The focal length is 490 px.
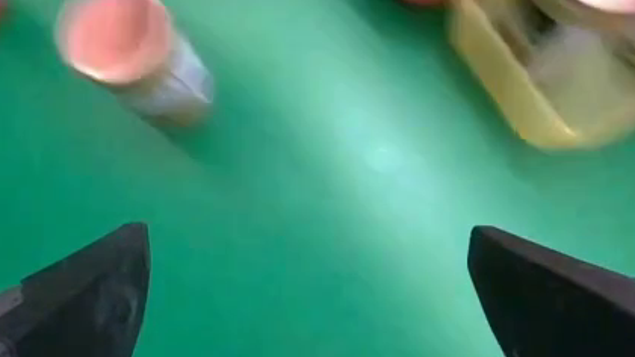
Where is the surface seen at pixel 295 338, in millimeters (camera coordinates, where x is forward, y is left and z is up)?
(334, 16, -107)

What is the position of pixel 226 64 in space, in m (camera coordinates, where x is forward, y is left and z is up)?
(0.370, 0.071, 0.088)

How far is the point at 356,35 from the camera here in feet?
1.213

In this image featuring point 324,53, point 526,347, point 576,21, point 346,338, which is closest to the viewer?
point 526,347

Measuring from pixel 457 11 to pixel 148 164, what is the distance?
24.1 cm

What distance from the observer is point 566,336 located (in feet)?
0.271

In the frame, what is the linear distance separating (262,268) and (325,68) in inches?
6.02

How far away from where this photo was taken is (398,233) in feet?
1.127

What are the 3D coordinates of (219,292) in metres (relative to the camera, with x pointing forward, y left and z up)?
(0.341, 0.069, -0.080)

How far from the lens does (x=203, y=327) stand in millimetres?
338

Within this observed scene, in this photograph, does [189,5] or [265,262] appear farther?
[189,5]

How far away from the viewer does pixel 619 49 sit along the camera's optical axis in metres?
0.353

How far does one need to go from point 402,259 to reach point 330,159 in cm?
8.4

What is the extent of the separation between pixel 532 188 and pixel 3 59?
0.420 meters

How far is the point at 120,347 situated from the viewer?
8.6 cm

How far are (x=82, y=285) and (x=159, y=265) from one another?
0.951ft

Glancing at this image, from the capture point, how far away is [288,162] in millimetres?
355

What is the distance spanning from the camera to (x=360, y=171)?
352 mm

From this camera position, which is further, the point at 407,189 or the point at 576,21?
the point at 407,189

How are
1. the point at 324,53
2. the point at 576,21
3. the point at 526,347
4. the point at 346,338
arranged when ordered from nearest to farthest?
1. the point at 526,347
2. the point at 576,21
3. the point at 346,338
4. the point at 324,53

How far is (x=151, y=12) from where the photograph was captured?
263 millimetres

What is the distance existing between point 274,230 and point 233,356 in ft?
0.292

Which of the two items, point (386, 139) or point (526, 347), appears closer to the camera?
point (526, 347)
